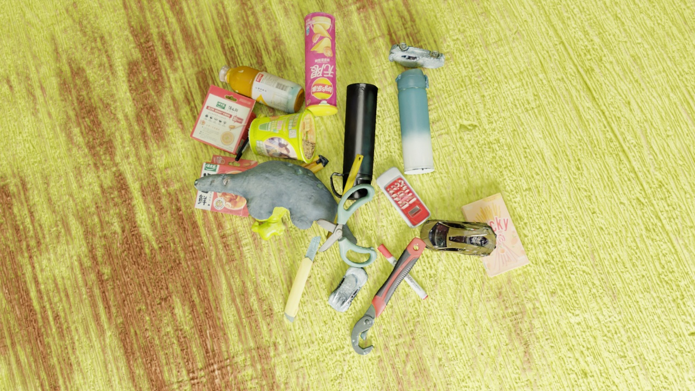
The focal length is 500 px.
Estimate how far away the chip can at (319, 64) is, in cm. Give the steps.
Edge pixels: (318, 12), (321, 115)
Actual size parallel to the image plane ≈ 22.5 cm
Size in the image = sqrt((321 - 318)^2 + (115 - 12)^2) = 103 px
Depth = focal length * actual size / size in the image = 500 * 22.5 / 103 = 109.2 cm
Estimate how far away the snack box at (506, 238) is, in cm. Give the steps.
Edge pixels: (480, 199), (509, 270)
Actual size parallel to the image plane ≈ 15.9 cm
Size in the image = sqrt((509 - 480)^2 + (270 - 199)^2) = 77 px
Depth = focal length * actual size / size in the image = 500 * 15.9 / 77 = 103.2 cm
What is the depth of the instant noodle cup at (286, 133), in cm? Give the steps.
Edge pixels: (248, 137), (316, 137)
Actual size parallel to the image plane ≈ 14.5 cm
Size in the image = 316 - 248 = 68 px
Depth = focal length * actual size / size in the image = 500 * 14.5 / 68 = 106.6 cm
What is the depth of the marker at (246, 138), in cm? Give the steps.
Edge pixels: (255, 115), (237, 161)
Actual size parallel to the image plane ≈ 10.9 cm
Size in the image = sqrt((255 - 237)^2 + (161 - 115)^2) = 49 px
Depth = focal length * actual size / size in the image = 500 * 10.9 / 49 = 111.2 cm
